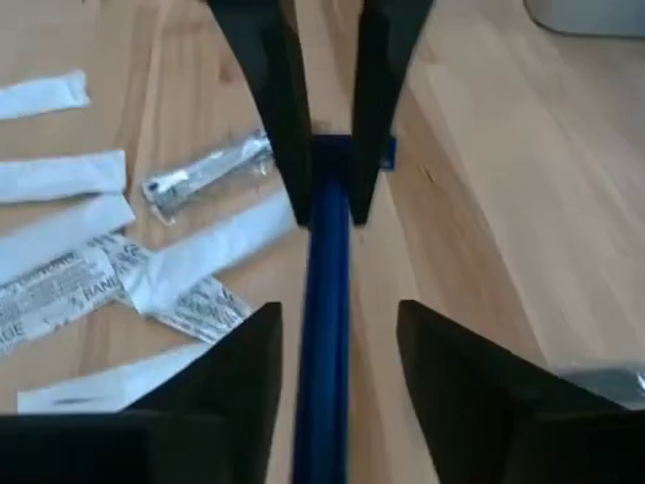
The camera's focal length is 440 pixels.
Query: Range to the spot at column 198, row 241? Report lengths in mm.
Result: 199 millimeters
Query: What's the front-to-back distance from the spot at column 418, row 317 to the spot at column 0, row 312, relative to the camera? Report lengths in mm.
Result: 80 millimeters
Query: Can you measure the spot at column 0, row 312 to the spot at column 595, row 42? Report lengths in mm.
Result: 391 millimeters
